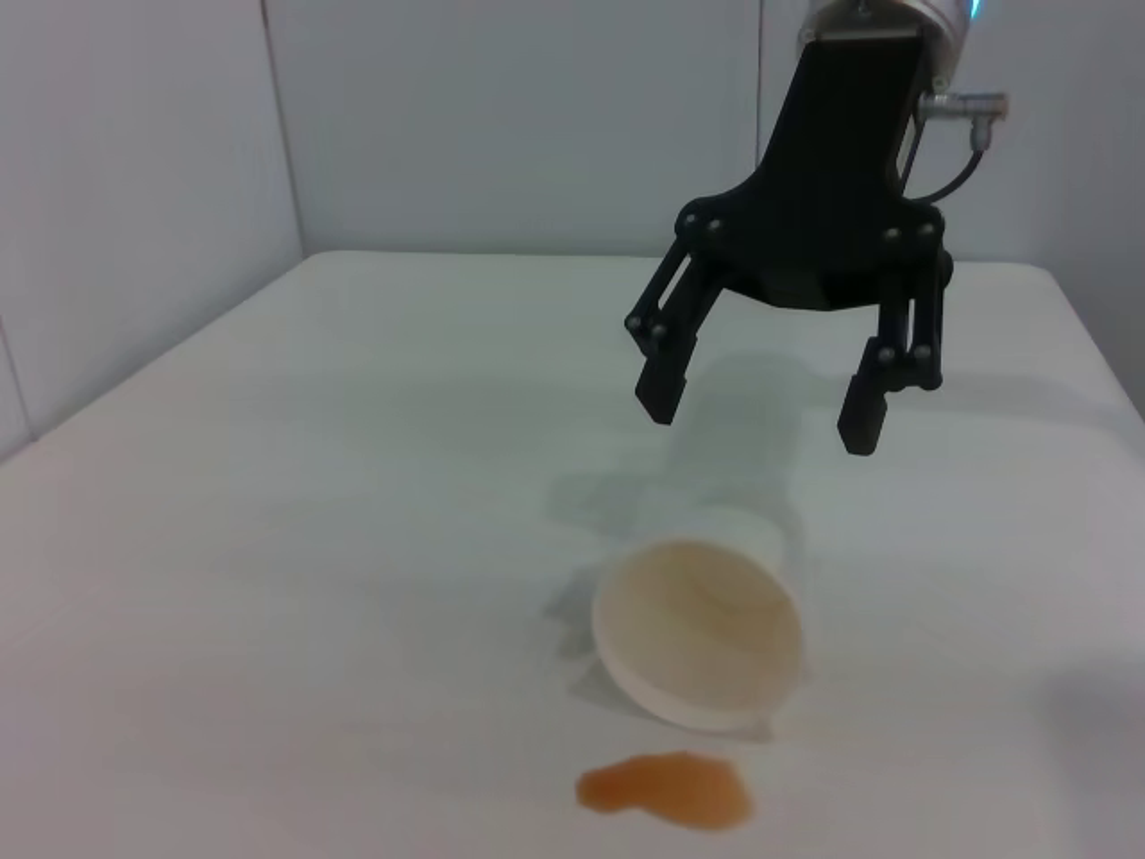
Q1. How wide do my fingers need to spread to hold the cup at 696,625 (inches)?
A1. 3.0

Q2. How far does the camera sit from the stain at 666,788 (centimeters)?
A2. 35.1

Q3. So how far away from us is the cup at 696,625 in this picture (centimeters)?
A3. 41.3

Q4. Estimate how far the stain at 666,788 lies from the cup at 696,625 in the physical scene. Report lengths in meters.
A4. 0.076

